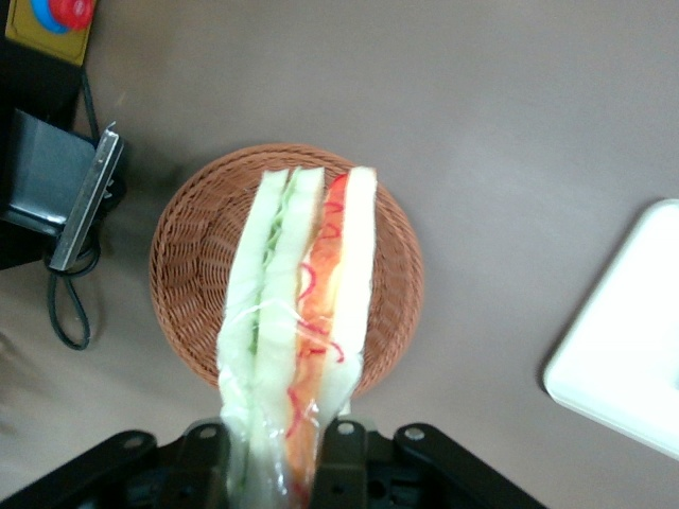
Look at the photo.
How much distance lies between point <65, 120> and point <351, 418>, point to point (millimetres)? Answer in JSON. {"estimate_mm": 503}
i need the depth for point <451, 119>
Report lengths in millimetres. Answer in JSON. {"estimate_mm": 444}
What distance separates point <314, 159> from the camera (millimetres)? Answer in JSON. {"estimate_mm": 405}
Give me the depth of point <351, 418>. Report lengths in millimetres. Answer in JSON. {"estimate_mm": 123}
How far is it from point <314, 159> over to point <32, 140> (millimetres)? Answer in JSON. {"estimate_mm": 277}
